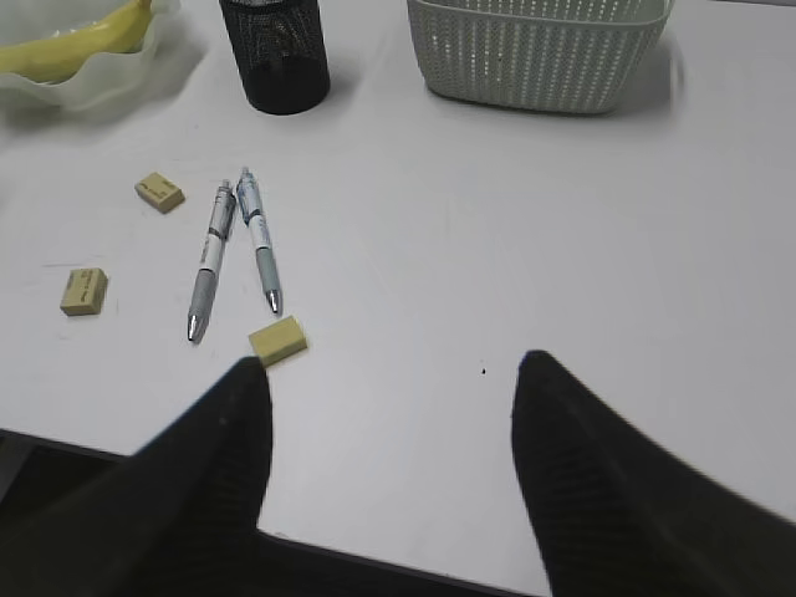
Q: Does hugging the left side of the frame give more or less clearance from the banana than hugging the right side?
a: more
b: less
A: b
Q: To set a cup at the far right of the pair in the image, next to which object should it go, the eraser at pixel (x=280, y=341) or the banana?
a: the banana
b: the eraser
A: b
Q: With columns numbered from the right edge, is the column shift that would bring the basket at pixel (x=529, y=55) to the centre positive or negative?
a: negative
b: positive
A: b
